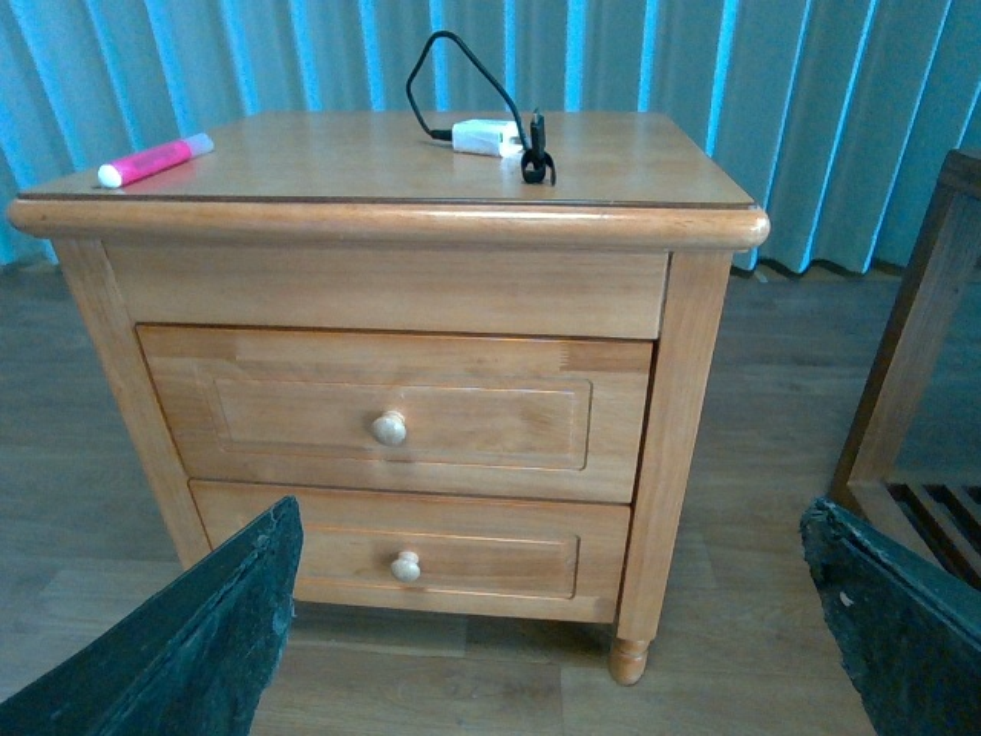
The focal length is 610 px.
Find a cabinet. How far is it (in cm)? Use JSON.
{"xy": [385, 282], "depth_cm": 39.9}
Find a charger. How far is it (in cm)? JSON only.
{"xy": [486, 137], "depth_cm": 48.0}
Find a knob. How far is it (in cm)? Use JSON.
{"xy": [391, 428], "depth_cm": 44.3}
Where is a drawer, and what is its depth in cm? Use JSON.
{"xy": [506, 422], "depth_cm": 45.3}
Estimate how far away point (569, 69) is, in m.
1.362
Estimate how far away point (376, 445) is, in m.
0.476
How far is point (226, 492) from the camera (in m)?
0.517
